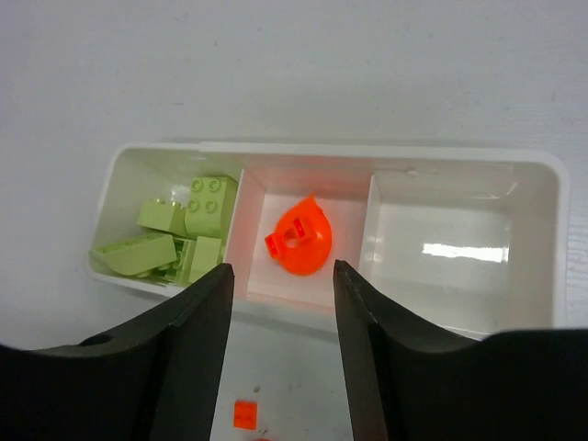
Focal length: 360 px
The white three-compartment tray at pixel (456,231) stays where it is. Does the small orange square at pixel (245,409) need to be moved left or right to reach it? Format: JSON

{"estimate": "right"}

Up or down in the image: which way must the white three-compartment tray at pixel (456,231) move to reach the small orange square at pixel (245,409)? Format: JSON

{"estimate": "down"}

